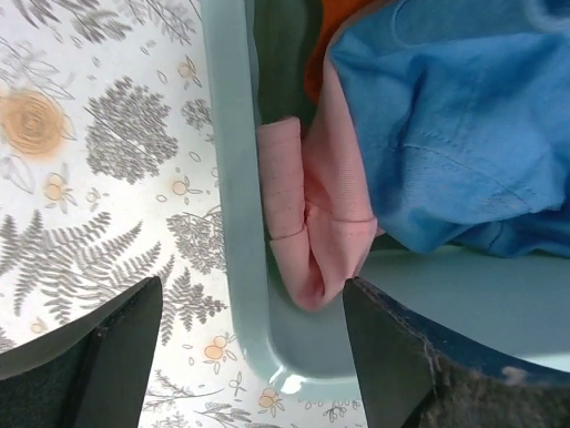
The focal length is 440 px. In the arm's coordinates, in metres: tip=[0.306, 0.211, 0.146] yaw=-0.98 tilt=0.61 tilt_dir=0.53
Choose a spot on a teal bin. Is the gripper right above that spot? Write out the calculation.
Teal bin: pixel (535, 308)
Going straight down, the gripper lands at: (252, 279)
Error right in the image ≈ 0.126 m
Error up in the image ≈ -0.028 m
Image right, in the arm's axes = (cos(yaw), sin(yaw)) = (cos(-0.98), sin(-0.98)) = (0.557, -0.830)
Image up, in the arm's axes = (-sin(yaw), cos(yaw)) = (0.830, 0.557)
Move = error right × image right + error up × image up = 0.126 × (0.557, -0.830) + (-0.028) × (0.830, 0.557) = (0.047, -0.120) m
New position = tip + move = (0.306, 0.211) + (0.047, -0.120) = (0.353, 0.091) m
Length of the move = √(0.047² + (-0.120)²) = 0.129 m
Lined up (within 0.02 m)? 0.129 ≥ 0.02, so no
